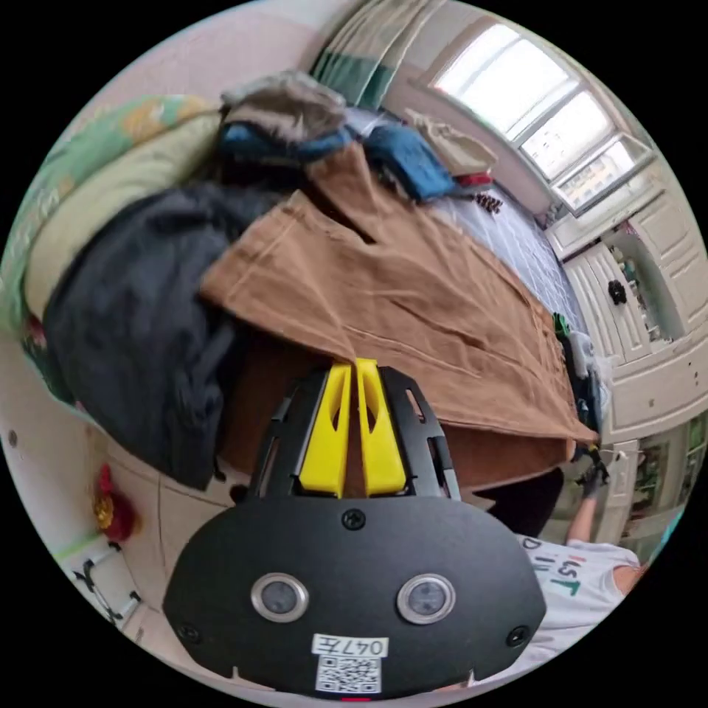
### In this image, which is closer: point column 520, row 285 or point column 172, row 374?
Point column 172, row 374

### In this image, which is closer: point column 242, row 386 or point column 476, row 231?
Point column 242, row 386

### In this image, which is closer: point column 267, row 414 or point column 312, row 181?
Point column 267, row 414

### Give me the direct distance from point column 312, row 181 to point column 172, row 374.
527 millimetres

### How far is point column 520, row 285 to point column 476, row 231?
392 millimetres

